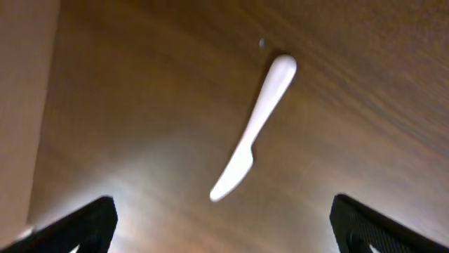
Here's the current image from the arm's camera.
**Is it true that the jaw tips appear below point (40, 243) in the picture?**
No.

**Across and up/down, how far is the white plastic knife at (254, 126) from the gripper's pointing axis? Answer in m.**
Right by 0.030 m / down by 0.029 m.

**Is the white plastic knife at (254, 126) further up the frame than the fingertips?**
Yes.

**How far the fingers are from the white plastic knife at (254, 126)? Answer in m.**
0.142 m.

